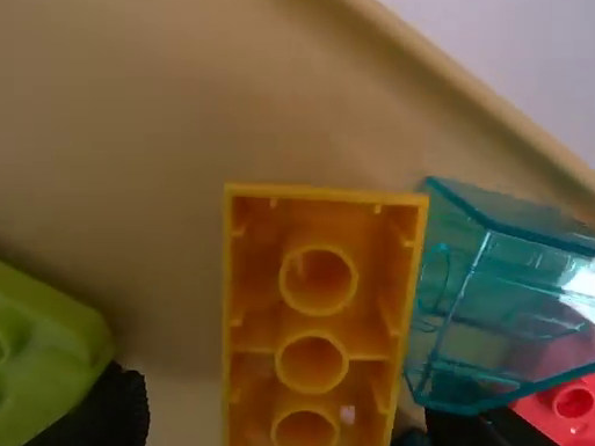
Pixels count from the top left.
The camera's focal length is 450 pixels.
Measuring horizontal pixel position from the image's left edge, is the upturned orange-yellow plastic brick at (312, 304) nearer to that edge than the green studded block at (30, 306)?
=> no
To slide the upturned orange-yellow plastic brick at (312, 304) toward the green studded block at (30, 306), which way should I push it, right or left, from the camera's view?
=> left
